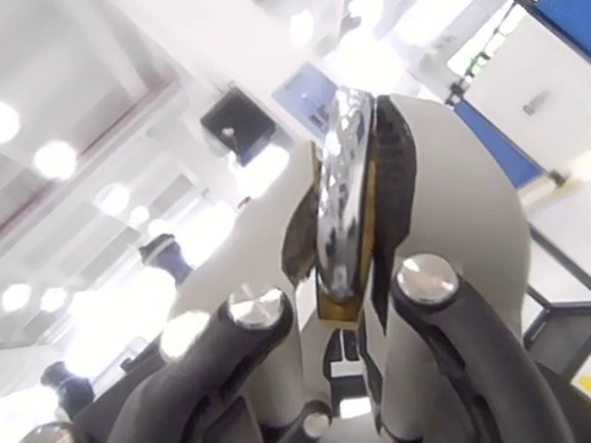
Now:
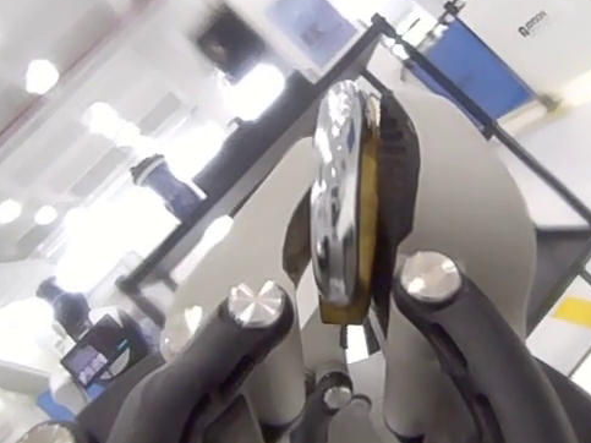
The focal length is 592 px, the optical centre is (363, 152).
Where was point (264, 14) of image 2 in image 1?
[274, 97]
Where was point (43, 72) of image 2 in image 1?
[59, 155]
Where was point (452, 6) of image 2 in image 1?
[457, 88]
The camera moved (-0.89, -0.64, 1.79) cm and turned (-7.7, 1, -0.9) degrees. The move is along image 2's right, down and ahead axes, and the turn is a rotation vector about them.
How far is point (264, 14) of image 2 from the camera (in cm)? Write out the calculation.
In image 1: (274, 97)
Lens distortion: small
Corrected for the turn = (274, 97) rotated by (7.7, -1, 0.9) degrees = (263, 13)
Shift in x = 263 - 264 = -1 px, too small to triangulate
Depth by eye ≈ 346.5 cm
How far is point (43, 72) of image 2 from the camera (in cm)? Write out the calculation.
In image 1: (59, 155)
Lens distortion: small
Corrected for the turn = (59, 155) rotated by (7.7, -1, 0.9) degrees = (44, 70)
Shift in y = 70 - 72 = -2 px, too small to triangulate
Depth by eye ≈ 492.1 cm
